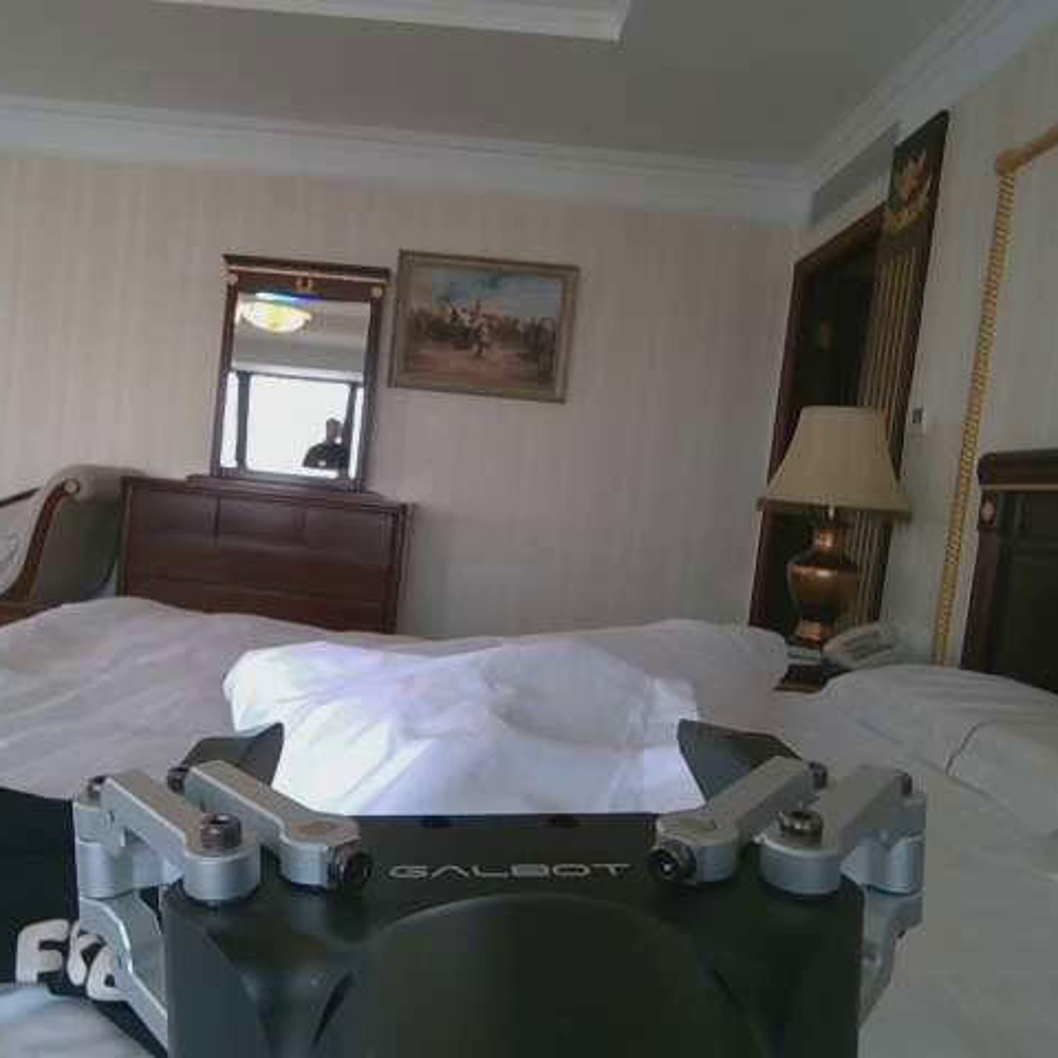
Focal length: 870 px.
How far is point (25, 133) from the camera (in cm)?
382.5
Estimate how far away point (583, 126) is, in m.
3.502
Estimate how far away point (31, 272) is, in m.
3.863
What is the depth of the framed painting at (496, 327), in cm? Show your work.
True size ~ 77.2 cm
Opposite edges: (396, 318), (571, 334)
Apparent size = sqrt((571 - 396)**2 + (334 - 318)**2) = 176 px
Depth = focal length * true size / apparent size = 870 * 77.2 / 176 = 381.6 cm
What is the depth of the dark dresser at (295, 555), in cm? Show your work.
True size ~ 111.1 cm
Opposite edges: (122, 537), (399, 567)
Apparent size = sqrt((399 - 122)**2 + (567 - 537)**2) = 279 px
Depth = focal length * true size / apparent size = 870 * 111.1 / 279 = 346.4 cm
